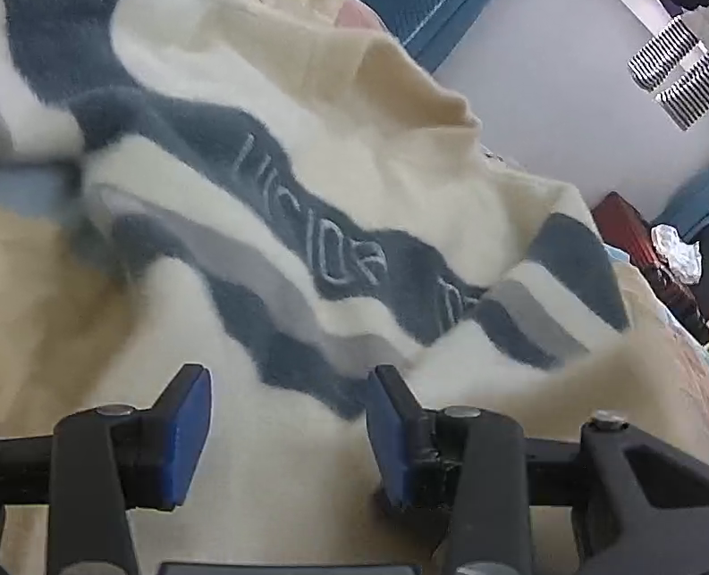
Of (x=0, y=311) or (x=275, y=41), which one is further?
(x=275, y=41)

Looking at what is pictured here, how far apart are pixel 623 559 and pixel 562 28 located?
230.3cm

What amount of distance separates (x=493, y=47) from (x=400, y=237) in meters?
1.922

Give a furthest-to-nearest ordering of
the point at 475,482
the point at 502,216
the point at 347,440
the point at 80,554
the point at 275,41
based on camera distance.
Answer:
the point at 502,216 → the point at 275,41 → the point at 347,440 → the point at 475,482 → the point at 80,554

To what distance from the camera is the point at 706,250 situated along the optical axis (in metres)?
2.087

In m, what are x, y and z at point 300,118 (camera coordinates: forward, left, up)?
(0.451, 0.036, 0.116)

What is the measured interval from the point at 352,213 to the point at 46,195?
0.212 meters

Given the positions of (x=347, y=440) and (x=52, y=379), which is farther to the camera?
(x=347, y=440)

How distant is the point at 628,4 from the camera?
6.433ft

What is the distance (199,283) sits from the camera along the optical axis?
0.216 meters

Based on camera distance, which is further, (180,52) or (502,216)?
(502,216)

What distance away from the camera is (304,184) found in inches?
15.79

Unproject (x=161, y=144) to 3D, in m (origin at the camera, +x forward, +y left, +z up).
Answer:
(0.274, 0.082, 0.061)

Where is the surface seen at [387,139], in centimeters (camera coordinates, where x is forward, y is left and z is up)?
(52.7, -2.7, 11.7)

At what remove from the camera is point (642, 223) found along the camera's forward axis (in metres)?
2.179

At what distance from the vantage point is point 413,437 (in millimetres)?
107

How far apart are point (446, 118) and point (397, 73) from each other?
60 mm

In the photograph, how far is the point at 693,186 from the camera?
230.9 cm

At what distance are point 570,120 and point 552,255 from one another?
1.935 meters

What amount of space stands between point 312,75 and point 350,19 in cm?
14.5

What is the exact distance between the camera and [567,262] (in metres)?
0.512

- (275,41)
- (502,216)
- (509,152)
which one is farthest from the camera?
(509,152)

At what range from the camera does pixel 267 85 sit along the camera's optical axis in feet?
1.438
